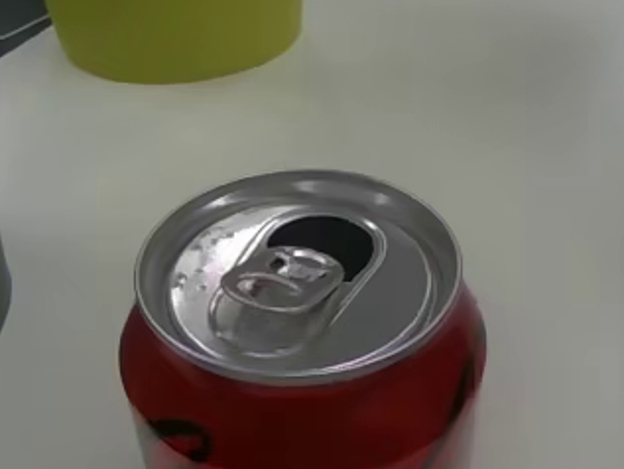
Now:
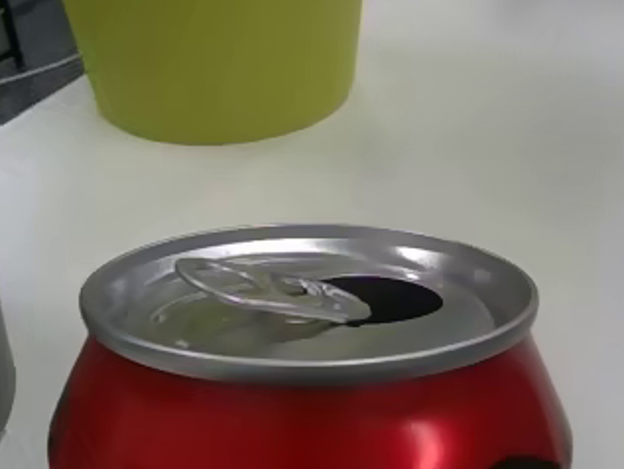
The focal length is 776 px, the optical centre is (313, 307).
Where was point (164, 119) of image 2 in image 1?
[127, 61]
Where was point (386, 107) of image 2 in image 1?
[330, 45]
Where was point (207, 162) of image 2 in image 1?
[168, 99]
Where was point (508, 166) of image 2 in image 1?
[439, 92]
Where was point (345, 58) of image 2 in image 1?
[290, 0]
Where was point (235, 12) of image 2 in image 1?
out of view
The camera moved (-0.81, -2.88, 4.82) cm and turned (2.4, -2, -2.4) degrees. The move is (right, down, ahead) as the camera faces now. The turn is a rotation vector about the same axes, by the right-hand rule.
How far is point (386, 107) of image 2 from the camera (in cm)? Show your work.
Match in image 1: (330, 45)
Lens distortion: small
Corrected for the turn = (330, 45) rotated by (-2.4, 2, 2.4) degrees = (367, 82)
Disparity in y = 82 - 107 = -25 px
Pixels from centre = 82 - 307 = -225 px
Depth = (focal length * move down - pixels from centre * move ahead) / disparity = (776 * (-2.88) - (-225) * 4.82) / (-25) = (-2234.88 - (-1084.5)) / (-25) = -1150.38 / (-25) = 46.0 cm
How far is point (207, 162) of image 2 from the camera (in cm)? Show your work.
Match in image 1: (168, 99)
Lens distortion: small
Corrected for the turn = (168, 99) rotated by (-2.4, 2, 2.4) degrees = (205, 129)
Disparity in y = 129 - 162 = -33 px
Pixels from centre = 129 - 307 = -178 px
Depth = (focal length * move down - pixels from centre * move ahead) / disparity = (776 * (-2.88) - (-178) * 4.82) / (-33) = (-2234.88 - (-857.96)) / (-33) = -1376.92 / (-33) = 41.7 cm
